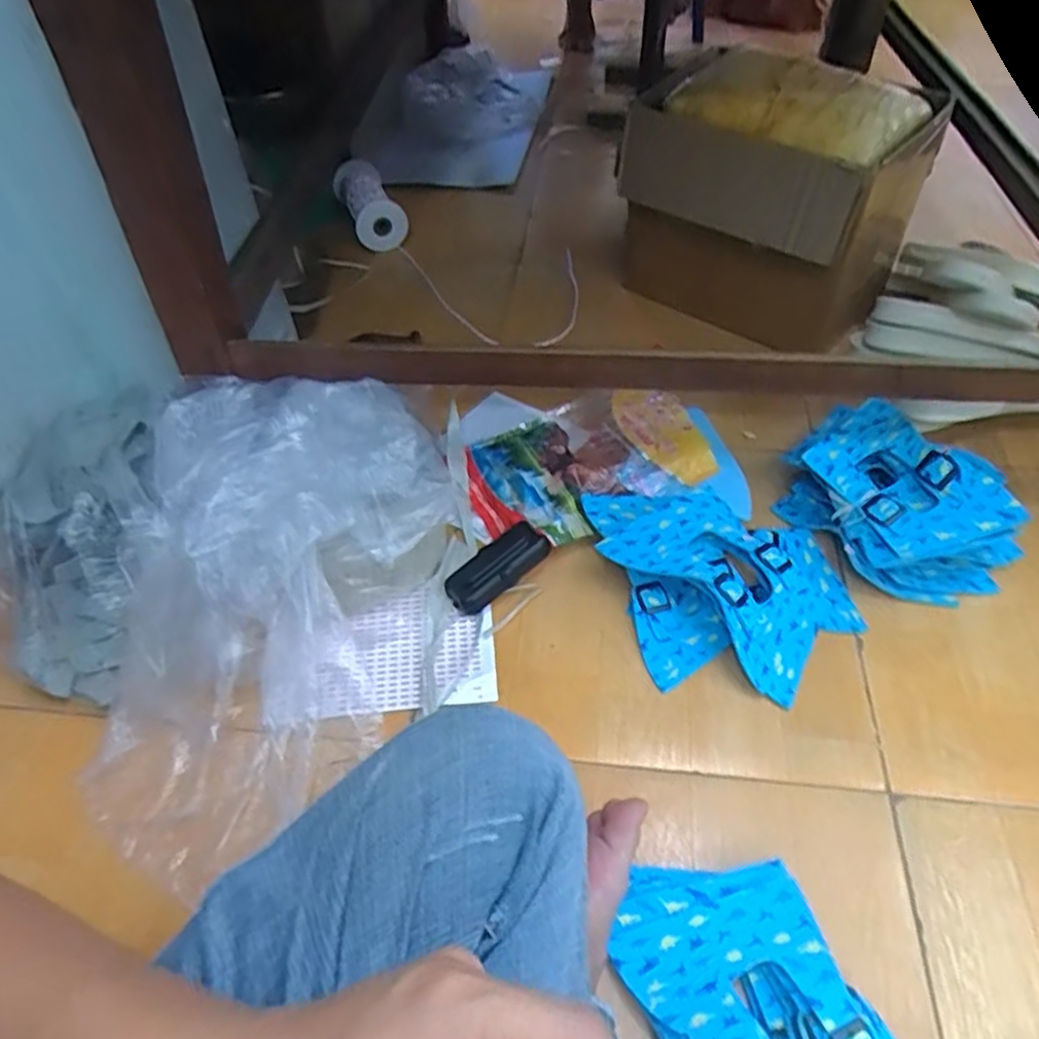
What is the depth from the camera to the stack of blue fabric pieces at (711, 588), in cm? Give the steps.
Opposite edges: (580, 499), (865, 626)
True span across the view ≈ 29.9 cm
Apparent span = √((865 - 580)² + (626 - 499)²) = 312 px
Focal length ≈ 740 px
Depth = focal length · true span / apparent span = 740 · 29.9 / 312 = 70.9 cm
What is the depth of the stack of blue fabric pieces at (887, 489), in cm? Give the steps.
Opposite edges: (787, 452), (995, 593)
True span across the view ≈ 25.1 cm
Apparent span = √((995 - 787)² + (593 - 452)²) = 251 px
Depth = focal length · true span / apparent span = 740 · 25.1 / 251 = 74.0 cm
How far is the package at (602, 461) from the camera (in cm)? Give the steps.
Opposite edges: (466, 471), (717, 464)
True span across the view ≈ 28.3 cm
Apparent span = √((717 - 466)² + (471 - 464)²) = 251 px
Depth = focal length · true span / apparent span = 740 · 28.3 / 251 = 83.4 cm
